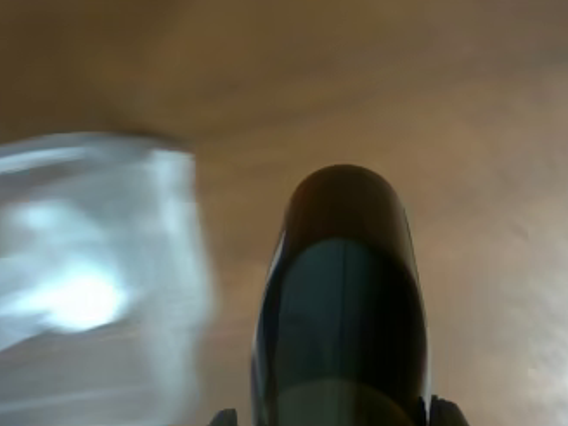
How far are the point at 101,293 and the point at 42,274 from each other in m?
0.041

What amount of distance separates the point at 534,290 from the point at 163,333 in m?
0.229

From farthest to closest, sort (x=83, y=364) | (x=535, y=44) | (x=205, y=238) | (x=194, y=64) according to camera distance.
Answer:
1. (x=83, y=364)
2. (x=205, y=238)
3. (x=194, y=64)
4. (x=535, y=44)

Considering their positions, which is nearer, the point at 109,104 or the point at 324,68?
the point at 324,68

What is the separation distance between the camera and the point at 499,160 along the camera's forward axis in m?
0.306

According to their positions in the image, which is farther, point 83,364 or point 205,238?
point 83,364

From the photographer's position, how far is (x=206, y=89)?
322 mm

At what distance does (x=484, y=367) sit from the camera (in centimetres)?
33.4

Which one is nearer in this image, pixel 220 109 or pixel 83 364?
pixel 220 109

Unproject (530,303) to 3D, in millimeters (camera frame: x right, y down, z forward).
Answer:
(144, 53, 321)

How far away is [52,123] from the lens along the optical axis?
341 millimetres

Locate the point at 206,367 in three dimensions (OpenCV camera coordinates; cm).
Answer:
(-5.0, 10.1, 36.4)

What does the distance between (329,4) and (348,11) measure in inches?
0.43

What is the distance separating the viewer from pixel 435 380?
34.1 centimetres

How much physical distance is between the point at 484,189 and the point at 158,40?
0.657ft

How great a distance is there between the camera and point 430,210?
1.043ft

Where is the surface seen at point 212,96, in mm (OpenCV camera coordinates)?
(-40, -66, 323)

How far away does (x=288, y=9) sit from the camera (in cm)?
30.6

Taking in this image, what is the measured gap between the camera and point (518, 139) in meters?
0.302

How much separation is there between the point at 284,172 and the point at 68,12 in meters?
0.152

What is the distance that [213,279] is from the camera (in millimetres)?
348

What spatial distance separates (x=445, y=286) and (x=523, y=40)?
14.1 centimetres

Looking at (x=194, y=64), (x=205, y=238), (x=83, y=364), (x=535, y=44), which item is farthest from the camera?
(x=83, y=364)
